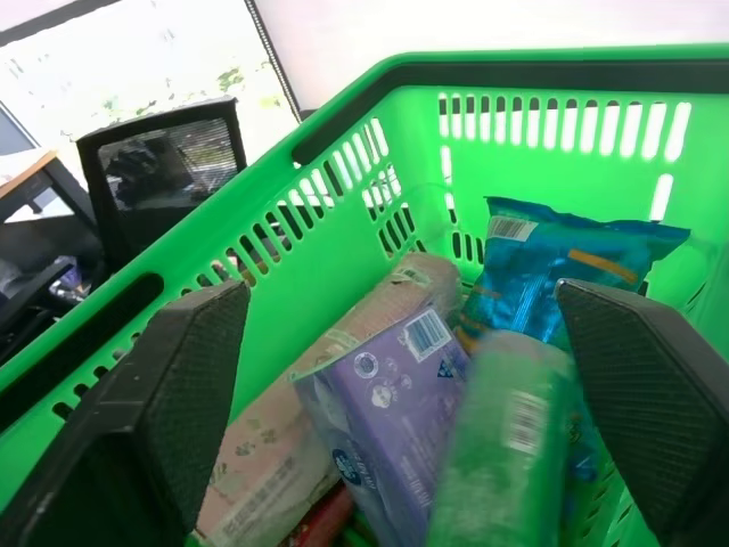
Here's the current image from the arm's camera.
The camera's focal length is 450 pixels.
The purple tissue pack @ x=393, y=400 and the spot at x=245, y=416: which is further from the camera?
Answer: the spot at x=245, y=416
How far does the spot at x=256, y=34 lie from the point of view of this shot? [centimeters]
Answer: 88.5cm
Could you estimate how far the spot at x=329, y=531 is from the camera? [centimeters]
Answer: 26.4cm
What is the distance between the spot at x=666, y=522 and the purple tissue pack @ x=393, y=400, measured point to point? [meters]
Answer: 0.161m
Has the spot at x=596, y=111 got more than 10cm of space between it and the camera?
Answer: yes
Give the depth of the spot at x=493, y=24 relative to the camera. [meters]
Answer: 0.618m
